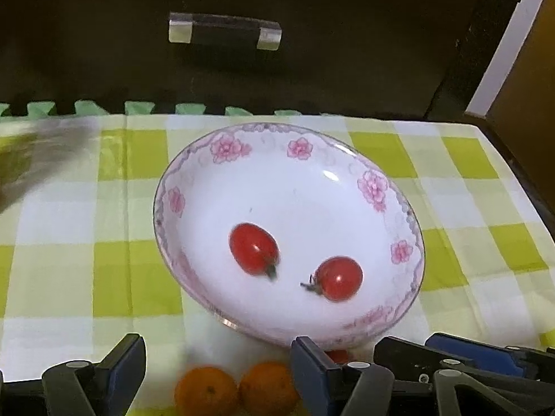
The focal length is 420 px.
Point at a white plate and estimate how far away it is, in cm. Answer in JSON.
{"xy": [323, 199], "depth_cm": 30.9}
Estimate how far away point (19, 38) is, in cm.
29.1
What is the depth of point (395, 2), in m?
0.289
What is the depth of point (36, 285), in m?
0.243
